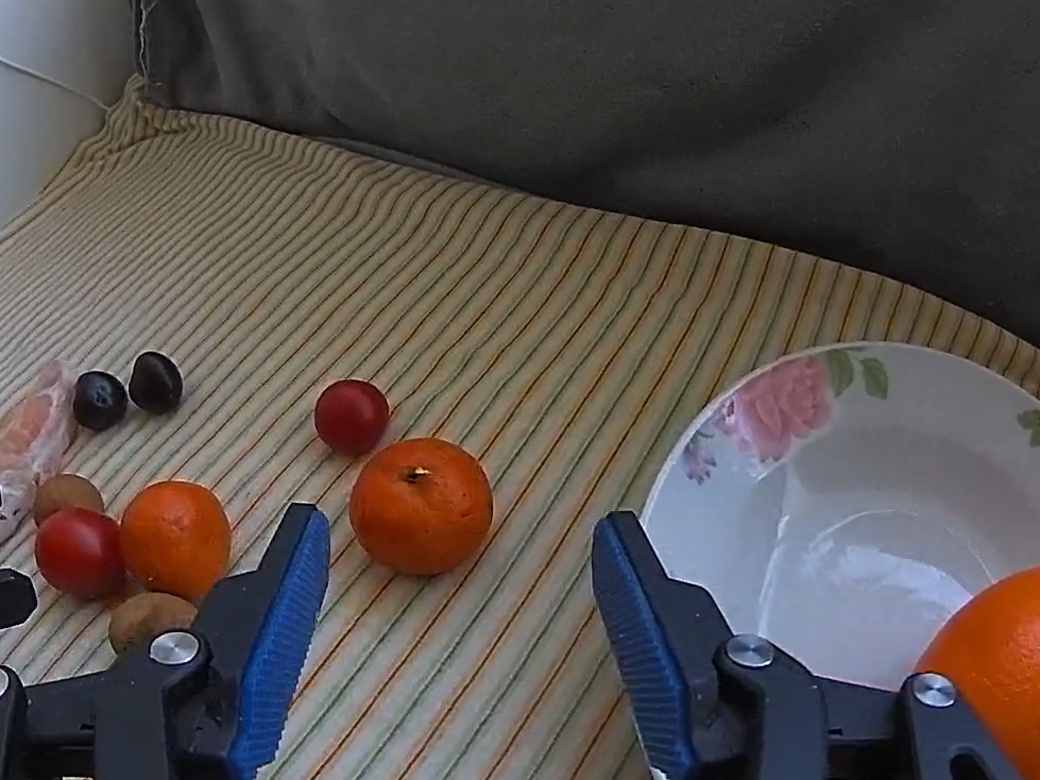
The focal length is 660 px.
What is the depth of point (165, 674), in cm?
6.8
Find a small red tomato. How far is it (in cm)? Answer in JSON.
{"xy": [80, 561], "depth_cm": 17.6}
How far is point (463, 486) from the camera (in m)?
0.176
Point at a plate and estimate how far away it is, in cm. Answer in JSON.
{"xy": [848, 494], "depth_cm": 17.4}
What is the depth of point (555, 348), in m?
0.240
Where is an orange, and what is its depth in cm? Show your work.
Pixel: (423, 494)
Edges: (350, 506), (492, 506)
Span in pixels = 492 − 350 = 142 px
Actual span ≈ 4.0 cm
Depth = focal length × actual span ÷ span in pixels = 660 × 4.0 ÷ 142 = 18.6 cm
